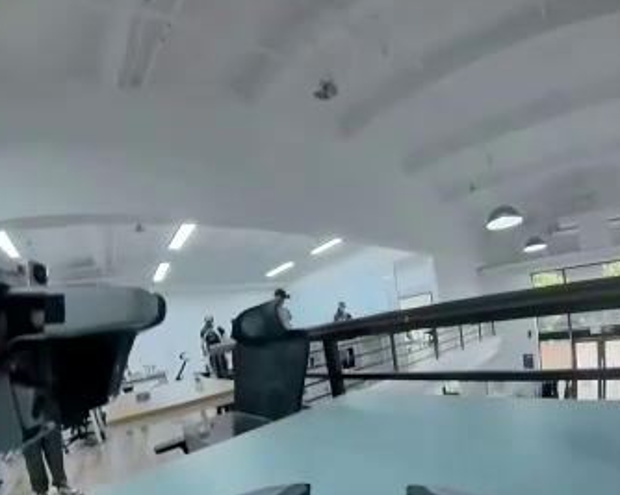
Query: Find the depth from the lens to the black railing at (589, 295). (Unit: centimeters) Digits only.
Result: 46.2
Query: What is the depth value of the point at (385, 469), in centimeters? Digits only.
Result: 33.7
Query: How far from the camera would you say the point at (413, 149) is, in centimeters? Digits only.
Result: 443.1
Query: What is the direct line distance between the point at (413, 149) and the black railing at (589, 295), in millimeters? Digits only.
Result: 4407
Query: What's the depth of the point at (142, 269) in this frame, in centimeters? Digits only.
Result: 632.2
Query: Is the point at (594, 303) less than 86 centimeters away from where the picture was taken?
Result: Yes
